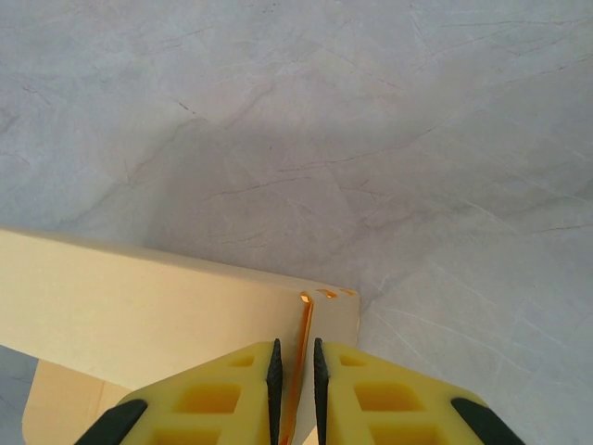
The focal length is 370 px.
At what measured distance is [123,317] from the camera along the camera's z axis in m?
0.12

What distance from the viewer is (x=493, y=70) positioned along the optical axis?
18.2cm

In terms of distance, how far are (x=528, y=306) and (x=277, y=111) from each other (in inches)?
6.66

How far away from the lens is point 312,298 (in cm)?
10.0

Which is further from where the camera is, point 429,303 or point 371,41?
point 371,41

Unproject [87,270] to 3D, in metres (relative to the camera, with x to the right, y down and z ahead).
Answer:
(-0.069, 0.016, 0.122)

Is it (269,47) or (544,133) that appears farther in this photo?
(269,47)

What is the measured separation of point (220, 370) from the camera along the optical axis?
0.07 meters

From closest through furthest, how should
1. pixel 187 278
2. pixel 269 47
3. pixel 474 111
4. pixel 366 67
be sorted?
pixel 187 278
pixel 474 111
pixel 366 67
pixel 269 47

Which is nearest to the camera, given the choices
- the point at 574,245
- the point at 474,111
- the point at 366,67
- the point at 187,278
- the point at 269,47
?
the point at 187,278

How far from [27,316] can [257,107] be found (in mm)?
166

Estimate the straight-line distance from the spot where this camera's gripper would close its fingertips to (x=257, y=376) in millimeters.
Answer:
24

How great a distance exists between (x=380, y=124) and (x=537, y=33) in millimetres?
85

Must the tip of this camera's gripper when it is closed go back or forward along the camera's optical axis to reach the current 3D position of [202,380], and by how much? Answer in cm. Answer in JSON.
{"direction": "back", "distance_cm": 2.2}

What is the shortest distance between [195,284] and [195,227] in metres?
0.13

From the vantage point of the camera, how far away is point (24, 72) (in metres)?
0.34

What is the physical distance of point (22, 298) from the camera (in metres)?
0.13

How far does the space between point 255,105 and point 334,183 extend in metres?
0.08

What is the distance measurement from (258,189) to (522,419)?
6.75 inches

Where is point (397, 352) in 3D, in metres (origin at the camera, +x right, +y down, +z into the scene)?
(0.051, 0.062, 0.176)

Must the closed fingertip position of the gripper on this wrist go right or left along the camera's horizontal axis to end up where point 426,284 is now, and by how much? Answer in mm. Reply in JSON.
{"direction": "right", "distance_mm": 64}

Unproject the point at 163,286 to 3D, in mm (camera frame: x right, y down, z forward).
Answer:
(-40, 20, 113)

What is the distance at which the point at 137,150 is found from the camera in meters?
0.27

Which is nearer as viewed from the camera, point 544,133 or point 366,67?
point 544,133

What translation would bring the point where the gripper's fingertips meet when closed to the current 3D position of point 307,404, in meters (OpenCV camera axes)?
(0.003, 0.016, 0.009)

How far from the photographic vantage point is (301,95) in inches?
8.73

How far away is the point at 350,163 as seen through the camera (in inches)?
7.95
